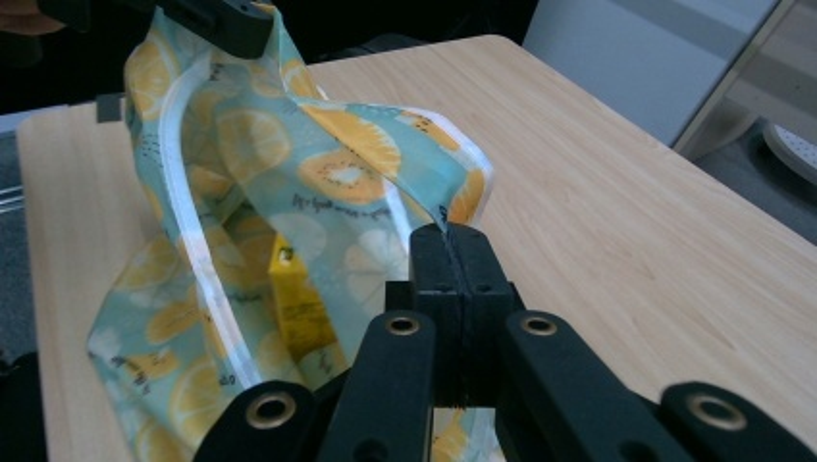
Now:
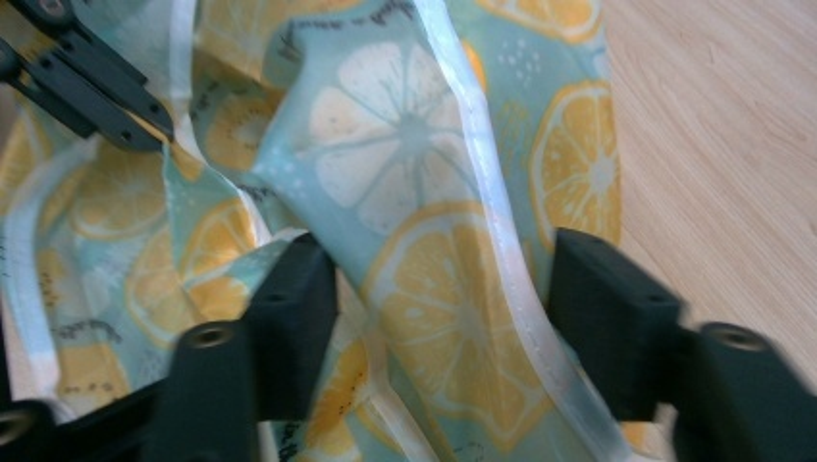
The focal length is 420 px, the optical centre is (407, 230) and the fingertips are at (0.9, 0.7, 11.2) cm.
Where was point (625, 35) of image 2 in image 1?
[506, 185]
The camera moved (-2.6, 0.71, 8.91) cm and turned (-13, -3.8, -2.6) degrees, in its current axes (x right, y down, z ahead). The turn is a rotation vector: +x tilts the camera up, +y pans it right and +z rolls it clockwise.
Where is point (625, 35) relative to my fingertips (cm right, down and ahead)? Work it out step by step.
Same point in image 1: (506, 185)
Lens distortion: small
Corrected for the turn = (506, 185) rotated by (13, 3.8, 2.6) degrees = (546, 88)
Shift in x = 546 - 625 = -79 px
Pixels from centre = 546 - 407 = 139 px
Depth = (focal length * move right - pixels from centre * move ahead) / shift = (420 * (-2.6) - 139 * 8.91) / (-79) = (-1092 - 1238.49) / (-79) = -2330.49 / (-79) = 29.5 cm
Right of the camera = (x - centre x) * depth / focal length = (625 - 407) * 29.5 / 420 = 15.3 cm
Down from the camera = (y - centre y) * depth / focal length = (35 - 230) * 29.5 / 420 = -13.7 cm
Offset = (right, down, depth) - fingertips = (15.3, -13.7, 29.5) - (0.9, 0.7, 11.2) = (14.4, -14.4, 18.3) cm
Between the fingers? no
